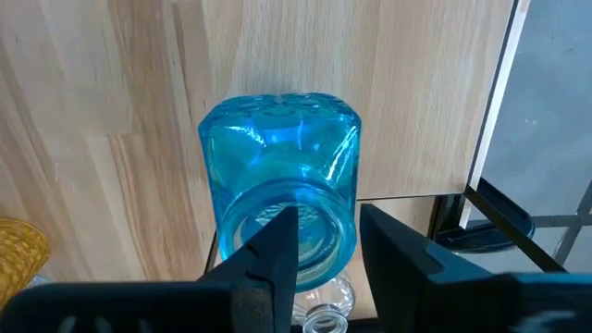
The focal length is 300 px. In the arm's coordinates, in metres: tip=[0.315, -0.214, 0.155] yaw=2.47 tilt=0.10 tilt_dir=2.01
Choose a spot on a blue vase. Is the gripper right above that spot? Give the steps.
Blue vase: at (279, 189)
Going straight down, the gripper lands at: (326, 203)
Offset right in the picture ≈ -0.018 m
Offset up in the picture ≈ 0.005 m
Picture right, in the arm's axes = (cos(yaw), sin(yaw)) = (cos(2.47), sin(2.47)) = (-0.783, 0.622)
Picture up, in the arm's axes = (-sin(yaw), cos(yaw)) = (-0.622, -0.783)
Move = offset right * picture right + offset up * picture up = -0.018 * (-0.783, 0.622) + 0.005 * (-0.622, -0.783) = (0.011, -0.015) m
New position = tip + move = (0.315, -0.214) + (0.011, -0.015) = (0.326, -0.229) m
Distance to move = sqrt(0.011^2 + (-0.015)^2) = 0.019 m
Lined up (within 0.02 m)? 0.019 < 0.02, so yes
